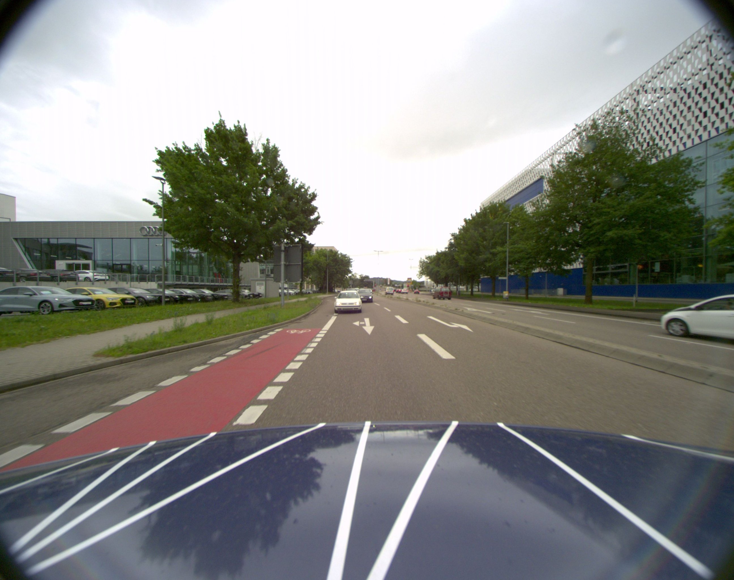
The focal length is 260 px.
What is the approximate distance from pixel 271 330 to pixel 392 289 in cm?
4611

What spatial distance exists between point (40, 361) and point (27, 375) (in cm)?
121

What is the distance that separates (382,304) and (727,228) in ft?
67.9

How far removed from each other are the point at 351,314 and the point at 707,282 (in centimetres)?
3828

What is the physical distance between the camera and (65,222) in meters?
38.8

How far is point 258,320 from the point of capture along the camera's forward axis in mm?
12795

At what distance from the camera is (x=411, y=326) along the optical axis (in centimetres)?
1105

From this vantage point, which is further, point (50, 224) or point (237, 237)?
point (50, 224)

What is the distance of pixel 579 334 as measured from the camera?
9110mm

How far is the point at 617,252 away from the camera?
2432 cm

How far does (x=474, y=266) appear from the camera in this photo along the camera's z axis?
1703 inches

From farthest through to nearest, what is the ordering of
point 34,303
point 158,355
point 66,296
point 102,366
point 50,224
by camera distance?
point 50,224, point 66,296, point 34,303, point 158,355, point 102,366

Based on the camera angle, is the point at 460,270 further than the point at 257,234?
Yes

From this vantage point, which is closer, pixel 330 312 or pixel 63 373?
pixel 63 373

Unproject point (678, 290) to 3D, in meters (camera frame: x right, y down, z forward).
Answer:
(35.78, -0.28, 29.72)

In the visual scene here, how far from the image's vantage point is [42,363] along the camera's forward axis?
581cm

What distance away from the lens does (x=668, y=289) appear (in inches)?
1210

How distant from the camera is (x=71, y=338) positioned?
8118mm

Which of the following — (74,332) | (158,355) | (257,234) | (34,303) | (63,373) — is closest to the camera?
(63,373)

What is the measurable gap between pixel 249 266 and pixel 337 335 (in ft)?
199

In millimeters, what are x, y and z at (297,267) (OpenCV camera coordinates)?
(-5161, -1842, 18743)

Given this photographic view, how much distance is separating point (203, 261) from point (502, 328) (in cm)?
8259

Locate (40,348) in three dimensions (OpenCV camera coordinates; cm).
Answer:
(-889, 150, 698)
